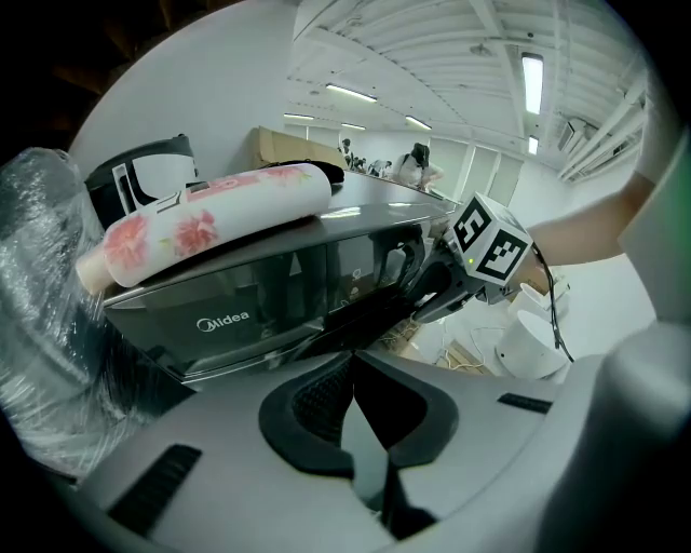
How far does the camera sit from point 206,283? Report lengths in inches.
About 3.8 in

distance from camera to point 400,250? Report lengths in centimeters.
About 20.7 cm

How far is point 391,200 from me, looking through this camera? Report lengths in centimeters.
About 26.7 cm

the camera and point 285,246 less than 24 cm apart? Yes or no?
Yes

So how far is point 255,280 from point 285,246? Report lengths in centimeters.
About 3.6 cm

